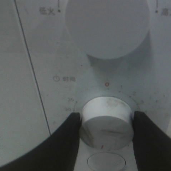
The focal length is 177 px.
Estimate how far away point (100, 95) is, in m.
0.120
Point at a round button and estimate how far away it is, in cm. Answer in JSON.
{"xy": [106, 163], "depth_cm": 16.6}
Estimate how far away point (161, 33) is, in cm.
9.6
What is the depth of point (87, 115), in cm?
11.3
